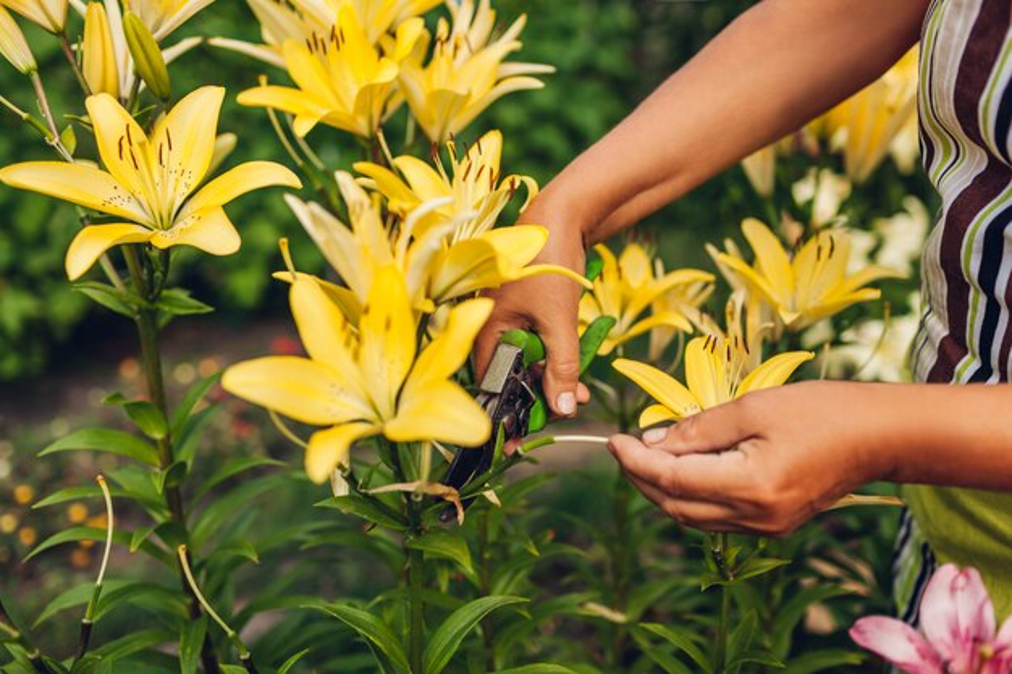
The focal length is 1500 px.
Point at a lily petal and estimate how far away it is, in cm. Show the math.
Location: (387, 338)
Edge pixels: (383, 417), (390, 265)
Size in the image = √((390 - 383)² + (417 - 265)²) = 152 px
Physical size ≈ 8.5 cm
Distance from the camera = focal length · physical size / size in the image = 1500 · 8.5 / 152 = 83.9 cm
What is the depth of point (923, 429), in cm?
83.6
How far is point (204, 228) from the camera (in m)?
0.969
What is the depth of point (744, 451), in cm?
84.7
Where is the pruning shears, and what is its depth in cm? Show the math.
Location: (514, 400)
Edge pixels: (440, 519), (598, 267)
Size in the image = √((598 - 440)² + (519 - 267)²) = 297 px
Physical size ≈ 19.1 cm
Distance from the camera = focal length · physical size / size in the image = 1500 · 19.1 / 297 = 96.5 cm
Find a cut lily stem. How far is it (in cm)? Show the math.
Location: (101, 574)
Edge pixels: (71, 668), (104, 477)
Size in the image = √((104 - 71)² + (668 - 477)²) = 194 px
Physical size ≈ 12.7 cm
Distance from the camera = focal length · physical size / size in the image = 1500 · 12.7 / 194 = 98.2 cm
